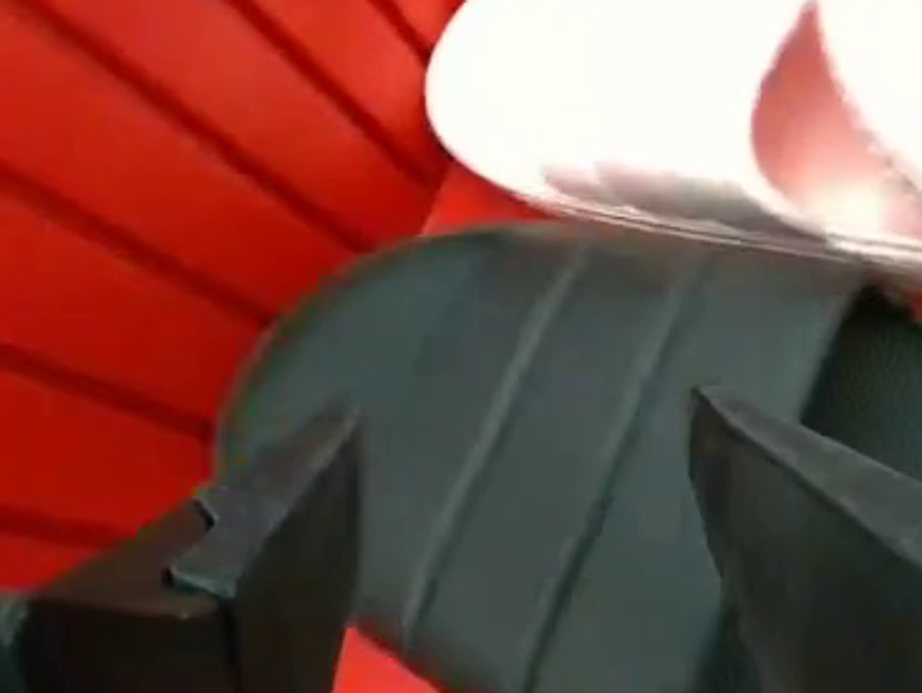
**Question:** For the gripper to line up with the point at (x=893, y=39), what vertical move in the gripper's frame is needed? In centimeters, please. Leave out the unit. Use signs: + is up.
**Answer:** 4.5

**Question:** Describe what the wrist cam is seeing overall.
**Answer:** Two dark gripper jaws reach in from the lower corners, with a dark grey, rounded piece with ridges in view between them. Behind it is a red area with dark parallel lines, and a very bright, glossy white or silvery object is at the upper right. The image is a bit blurry and the bright object is overexposed.

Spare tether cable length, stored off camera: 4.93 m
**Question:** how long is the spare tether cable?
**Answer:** 4.93 m

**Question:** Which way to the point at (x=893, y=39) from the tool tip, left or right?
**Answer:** right

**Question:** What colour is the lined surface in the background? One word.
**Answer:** Red

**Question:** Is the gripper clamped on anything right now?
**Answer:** The jaws are open around a dark grey ridged piece, and I can't see a clear grip on it.

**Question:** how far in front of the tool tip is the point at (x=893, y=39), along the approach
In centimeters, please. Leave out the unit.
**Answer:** 5.1

